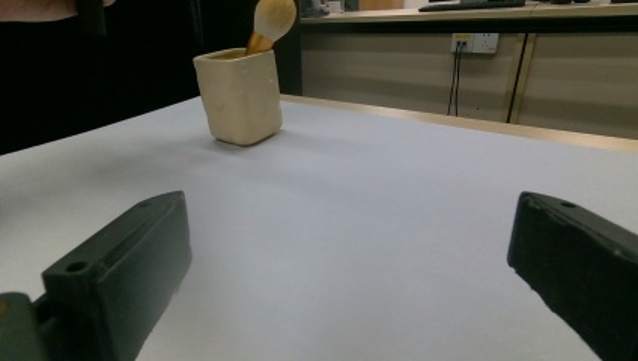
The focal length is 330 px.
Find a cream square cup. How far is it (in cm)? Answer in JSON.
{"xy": [238, 80], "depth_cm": 37.7}
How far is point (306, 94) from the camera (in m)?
1.84
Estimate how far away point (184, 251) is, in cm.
8.3
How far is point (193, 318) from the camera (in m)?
0.20
